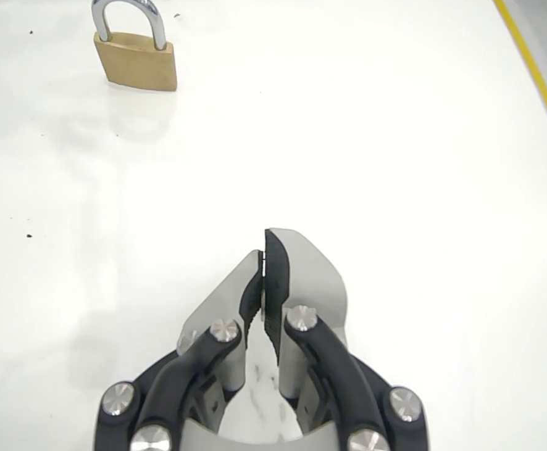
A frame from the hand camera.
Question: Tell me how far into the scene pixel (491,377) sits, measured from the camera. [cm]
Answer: 19.2

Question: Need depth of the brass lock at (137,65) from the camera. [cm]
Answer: 18.0

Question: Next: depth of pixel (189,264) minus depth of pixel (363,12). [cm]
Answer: -10.2

